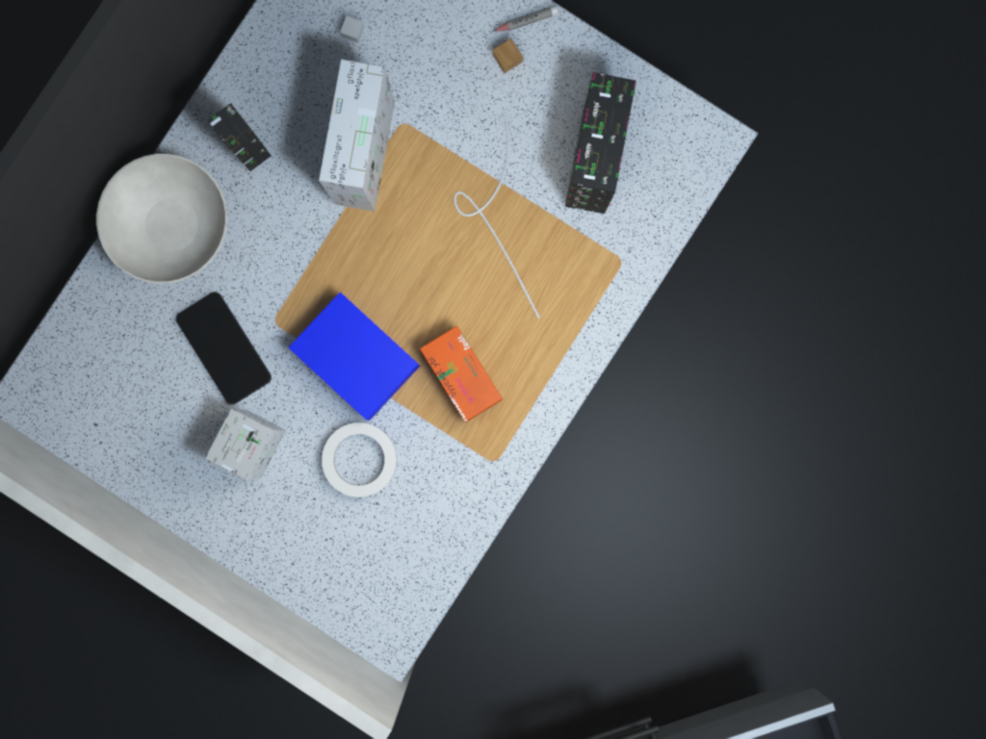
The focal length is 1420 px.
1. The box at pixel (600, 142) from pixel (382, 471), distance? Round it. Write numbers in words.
Two feet
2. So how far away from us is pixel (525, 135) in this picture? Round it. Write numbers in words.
Seven feet
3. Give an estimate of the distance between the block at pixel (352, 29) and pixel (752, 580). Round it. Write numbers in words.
Four feet
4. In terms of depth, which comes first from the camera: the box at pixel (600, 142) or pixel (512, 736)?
The box at pixel (600, 142)
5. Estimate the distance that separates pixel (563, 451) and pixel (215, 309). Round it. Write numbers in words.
Three feet
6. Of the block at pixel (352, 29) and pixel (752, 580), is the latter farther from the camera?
Yes
